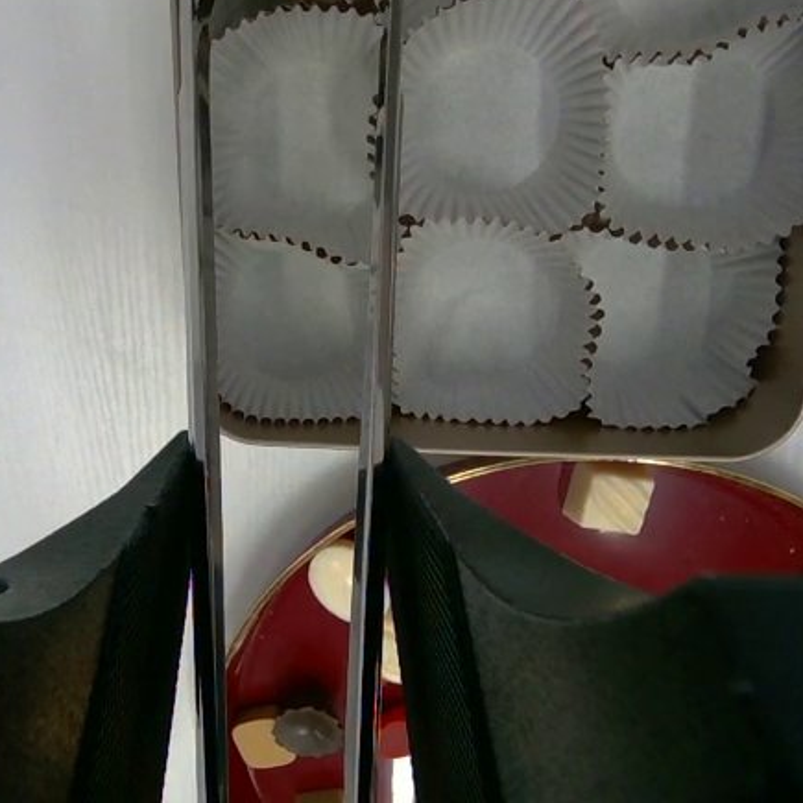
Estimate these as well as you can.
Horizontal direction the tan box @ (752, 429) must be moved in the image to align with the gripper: left.
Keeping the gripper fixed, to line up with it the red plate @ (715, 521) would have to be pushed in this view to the left.
